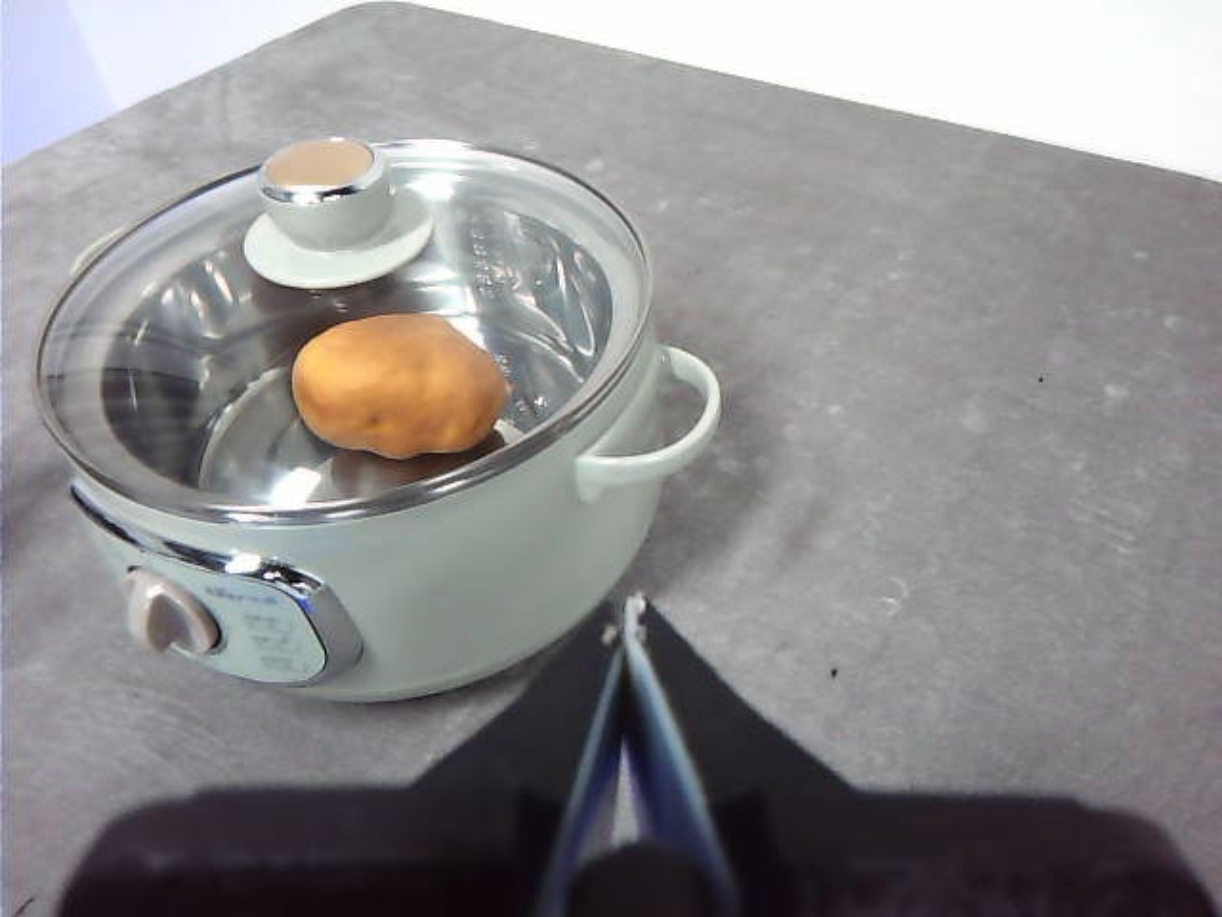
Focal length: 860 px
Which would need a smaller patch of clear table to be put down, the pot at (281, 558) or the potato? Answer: The potato
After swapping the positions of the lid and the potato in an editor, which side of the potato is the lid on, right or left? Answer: Right
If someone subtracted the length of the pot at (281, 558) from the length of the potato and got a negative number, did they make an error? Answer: No
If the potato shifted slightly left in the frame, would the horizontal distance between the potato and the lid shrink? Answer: Yes
